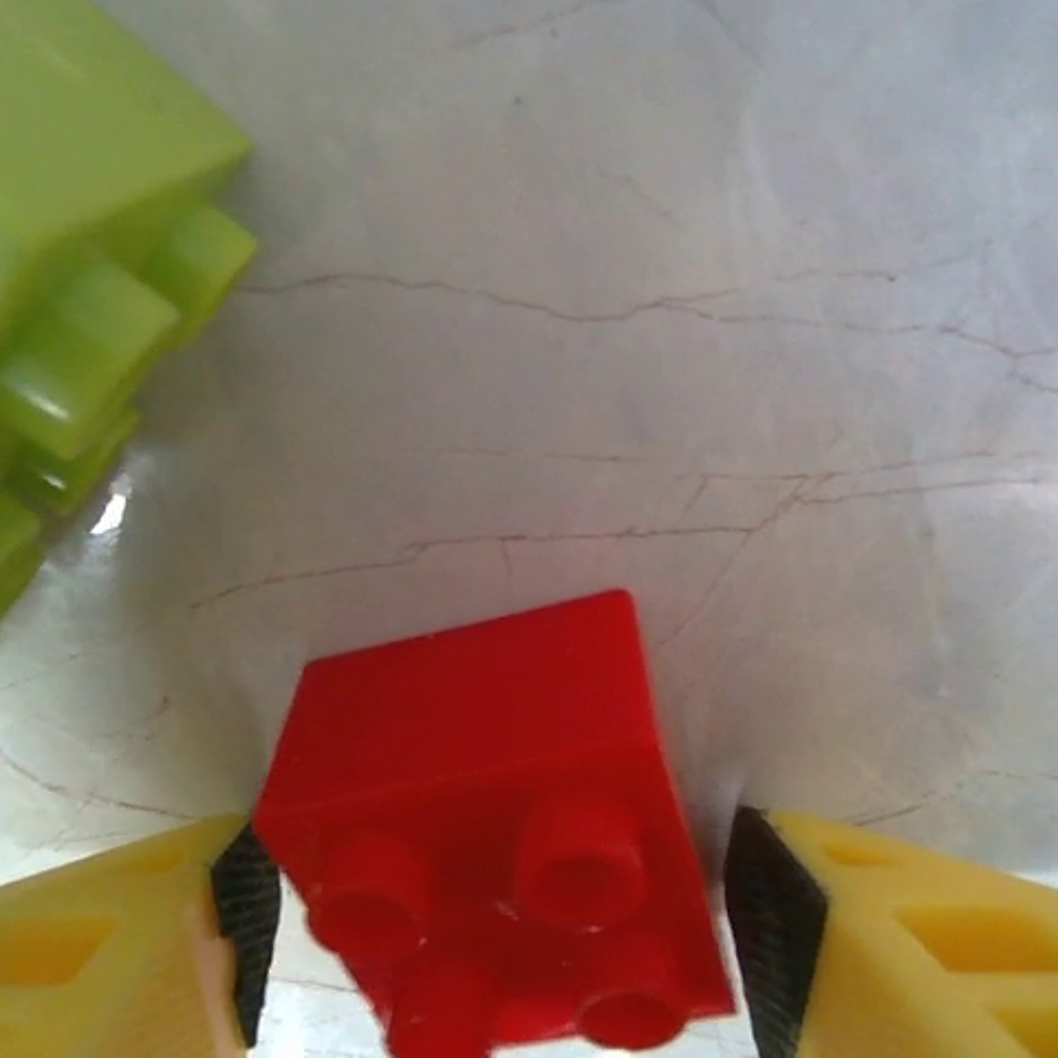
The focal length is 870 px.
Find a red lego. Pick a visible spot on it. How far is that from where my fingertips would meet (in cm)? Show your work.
Where the fingertips would meet: at (501, 858), depth ≈ 9.3 cm
Red lego: at (470, 816), depth ≈ 6.4 cm
Forward = object depth - fingertip depth = 6.4 - 9.3 = -2.9 cm
Right of the fingertips ≈ -0.3 cm
Down from the fingertips ≈ -1.4 cm
Straight-line distance = √(forward² + right² + down²) = √((-2.9)² + (-0.3)² + (-1.4)²) = 3.2 cm
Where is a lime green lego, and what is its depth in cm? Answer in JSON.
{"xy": [9, 175], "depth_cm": 3.6}
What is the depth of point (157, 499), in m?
0.07
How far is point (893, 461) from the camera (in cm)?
6.9
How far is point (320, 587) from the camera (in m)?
0.08
